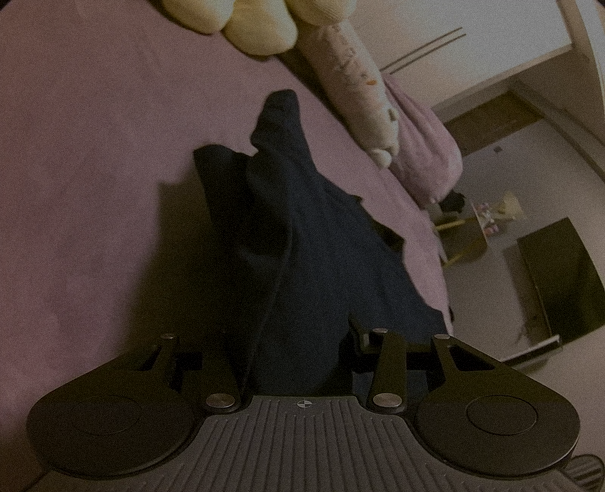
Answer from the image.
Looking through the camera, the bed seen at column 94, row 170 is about 165 millimeters away.
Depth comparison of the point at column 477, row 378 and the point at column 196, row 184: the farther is the point at column 196, row 184.
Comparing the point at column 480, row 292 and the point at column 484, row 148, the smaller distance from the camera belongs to the point at column 480, row 292.
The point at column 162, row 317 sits 175 millimeters from the camera.
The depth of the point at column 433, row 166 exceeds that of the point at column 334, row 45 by 338 millimeters.
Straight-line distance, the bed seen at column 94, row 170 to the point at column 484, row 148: 3547 millimeters.
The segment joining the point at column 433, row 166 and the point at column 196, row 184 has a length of 828 millimeters.
